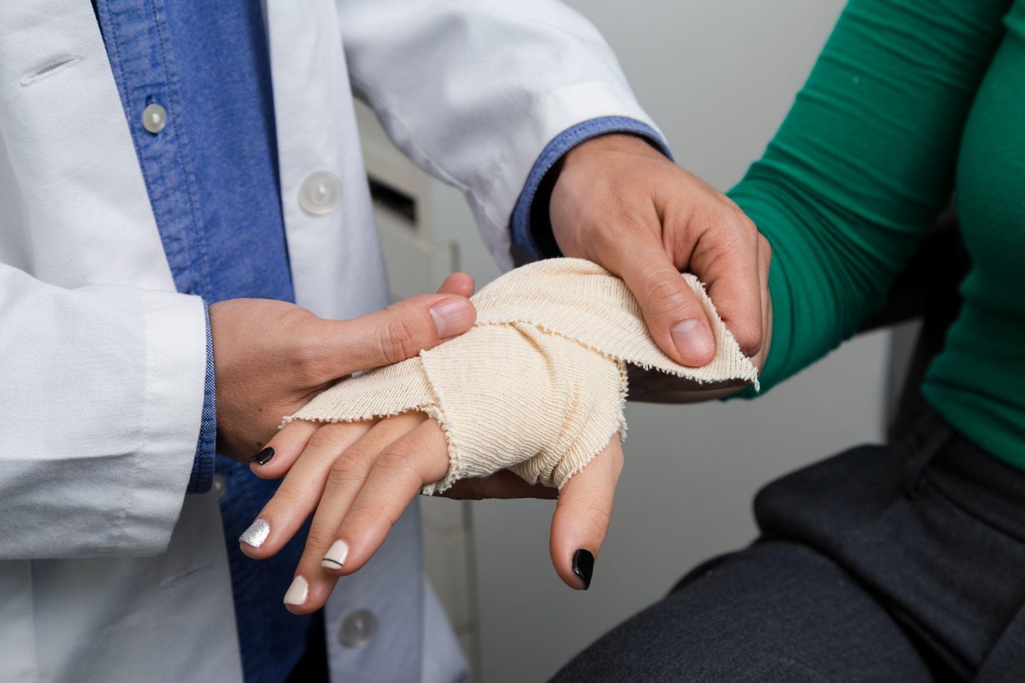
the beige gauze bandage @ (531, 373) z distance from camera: 58.6cm
